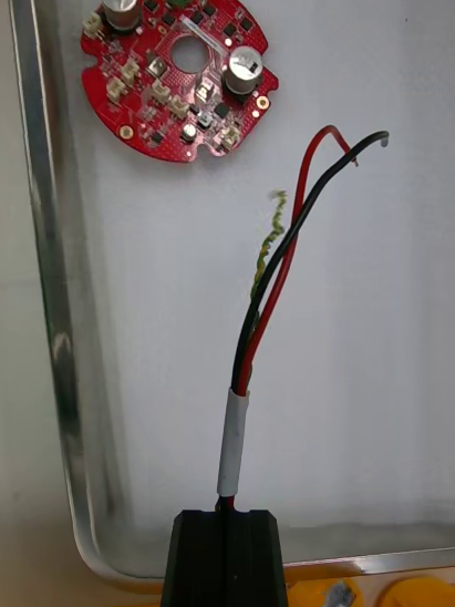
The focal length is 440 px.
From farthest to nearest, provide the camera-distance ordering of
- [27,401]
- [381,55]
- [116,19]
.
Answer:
[27,401] > [381,55] > [116,19]

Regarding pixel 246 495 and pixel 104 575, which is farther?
pixel 246 495

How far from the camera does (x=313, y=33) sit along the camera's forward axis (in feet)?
0.719

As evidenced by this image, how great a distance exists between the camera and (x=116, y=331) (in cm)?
23.3

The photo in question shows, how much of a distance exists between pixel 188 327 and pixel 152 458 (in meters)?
0.077

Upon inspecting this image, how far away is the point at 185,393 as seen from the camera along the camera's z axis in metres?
0.241

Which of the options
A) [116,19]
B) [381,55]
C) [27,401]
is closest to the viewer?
[116,19]

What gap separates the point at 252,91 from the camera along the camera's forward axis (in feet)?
0.704

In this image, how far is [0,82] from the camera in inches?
8.68

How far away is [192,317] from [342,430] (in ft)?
0.353

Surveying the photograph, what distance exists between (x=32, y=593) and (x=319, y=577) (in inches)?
6.81

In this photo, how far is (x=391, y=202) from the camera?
9.15 inches

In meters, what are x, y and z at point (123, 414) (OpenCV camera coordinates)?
(-0.057, 0.061, 0.240)

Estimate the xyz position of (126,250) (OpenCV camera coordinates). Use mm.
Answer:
(-52, -27, 227)

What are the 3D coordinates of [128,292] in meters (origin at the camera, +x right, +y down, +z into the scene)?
(-0.052, -0.005, 0.231)

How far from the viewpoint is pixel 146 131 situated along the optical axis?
0.209 meters

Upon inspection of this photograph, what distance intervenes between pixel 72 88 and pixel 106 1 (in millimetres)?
41

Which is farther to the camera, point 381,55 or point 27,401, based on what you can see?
point 27,401

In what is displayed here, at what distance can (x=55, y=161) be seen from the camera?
0.202 meters

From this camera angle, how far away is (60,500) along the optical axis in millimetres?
253

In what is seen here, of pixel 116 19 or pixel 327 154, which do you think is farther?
pixel 327 154

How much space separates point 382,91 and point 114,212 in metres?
0.151

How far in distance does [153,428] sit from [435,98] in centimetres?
23.1
